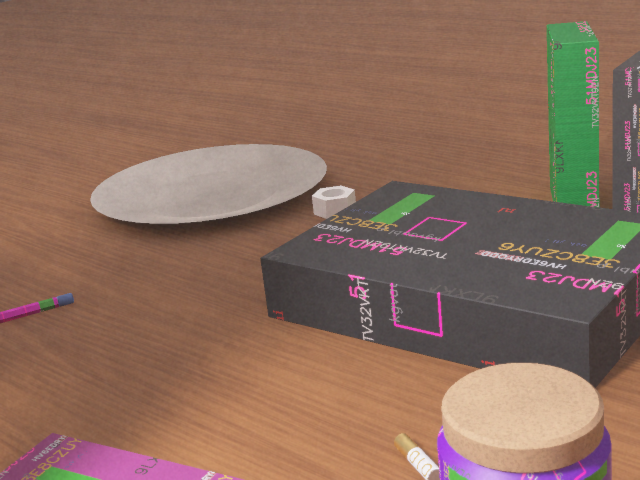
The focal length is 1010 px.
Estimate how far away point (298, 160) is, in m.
1.162
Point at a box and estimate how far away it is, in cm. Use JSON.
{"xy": [468, 278], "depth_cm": 72.2}
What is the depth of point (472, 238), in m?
0.790
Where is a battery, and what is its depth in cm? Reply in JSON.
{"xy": [417, 457], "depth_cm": 60.0}
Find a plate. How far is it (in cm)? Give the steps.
Location: (208, 183)
Endpoints: (91, 200), (326, 167)
Apparent span = sqrt((326 - 91)**2 + (200 - 167)**2) = 237 px
Physical span ~ 25.9 cm
Distance from the camera = focal length * physical span / apparent span = 1010 * 25.9 / 237 = 110.4 cm
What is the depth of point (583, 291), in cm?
68.3
